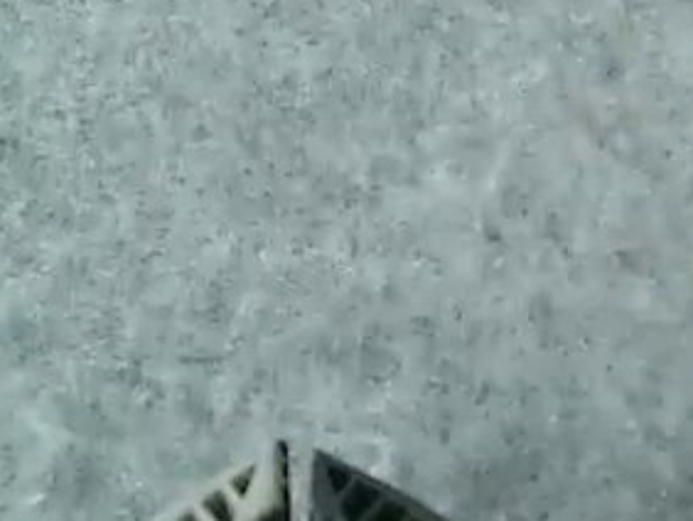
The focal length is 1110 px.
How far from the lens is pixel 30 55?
0.221 metres

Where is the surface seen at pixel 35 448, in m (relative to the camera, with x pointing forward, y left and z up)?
(0.190, 0.053, -0.032)

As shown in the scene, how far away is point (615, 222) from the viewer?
0.637ft

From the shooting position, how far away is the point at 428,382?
0.184m

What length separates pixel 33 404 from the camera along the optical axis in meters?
0.194

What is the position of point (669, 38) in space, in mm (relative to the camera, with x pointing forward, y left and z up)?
(207, -60, 41)

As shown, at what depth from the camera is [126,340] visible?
196 mm

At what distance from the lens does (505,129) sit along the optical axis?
205mm

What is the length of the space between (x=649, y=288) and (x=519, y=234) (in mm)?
25

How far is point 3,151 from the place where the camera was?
0.214m

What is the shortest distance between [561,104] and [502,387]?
57 millimetres

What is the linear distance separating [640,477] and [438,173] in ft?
0.217

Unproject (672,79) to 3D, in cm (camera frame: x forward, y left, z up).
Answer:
(20.5, -6.0, 3.3)

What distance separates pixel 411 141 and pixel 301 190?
22 mm

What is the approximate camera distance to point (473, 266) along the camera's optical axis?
0.194 m

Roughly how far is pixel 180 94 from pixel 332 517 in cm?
11.4

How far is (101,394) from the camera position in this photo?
19.3 centimetres

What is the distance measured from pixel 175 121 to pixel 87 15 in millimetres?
29
